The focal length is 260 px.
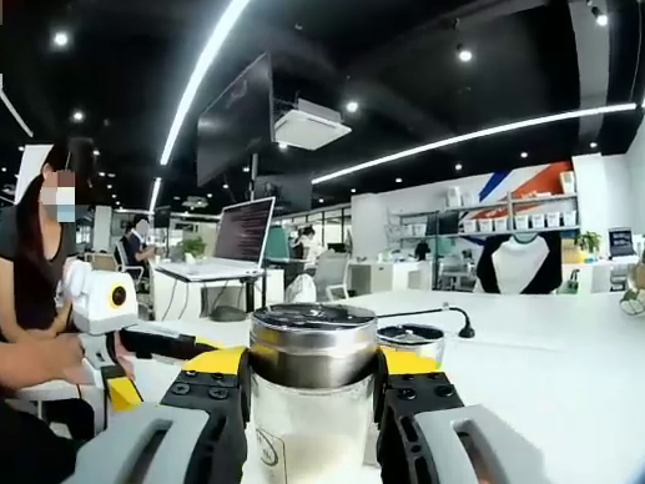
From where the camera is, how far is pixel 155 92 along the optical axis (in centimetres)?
251.7

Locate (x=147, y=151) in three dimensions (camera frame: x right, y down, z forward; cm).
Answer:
(-334.6, -171.6, 403.9)

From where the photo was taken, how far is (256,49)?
213.0cm

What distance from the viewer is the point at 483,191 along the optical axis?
456.6 centimetres

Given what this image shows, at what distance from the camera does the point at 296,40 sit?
2037 millimetres

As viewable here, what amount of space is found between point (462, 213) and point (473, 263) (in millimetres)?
1214

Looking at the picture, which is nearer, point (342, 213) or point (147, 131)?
point (147, 131)

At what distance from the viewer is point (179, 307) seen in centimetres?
180.6

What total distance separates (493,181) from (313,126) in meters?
3.80

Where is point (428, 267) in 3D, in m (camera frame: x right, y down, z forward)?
(1.742, 0.429, 4.084)

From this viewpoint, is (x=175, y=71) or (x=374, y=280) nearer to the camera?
(x=175, y=71)

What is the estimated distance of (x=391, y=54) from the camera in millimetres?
2177

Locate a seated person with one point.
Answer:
(41, 257)

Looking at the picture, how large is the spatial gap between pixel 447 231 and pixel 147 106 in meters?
4.69

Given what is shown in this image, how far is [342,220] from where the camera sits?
605.0cm

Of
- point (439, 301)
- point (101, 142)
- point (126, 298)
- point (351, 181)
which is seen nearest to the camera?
point (126, 298)

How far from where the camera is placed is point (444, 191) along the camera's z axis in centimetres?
511.7

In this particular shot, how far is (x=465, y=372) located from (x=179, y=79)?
3542mm

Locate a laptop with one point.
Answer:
[228,245]
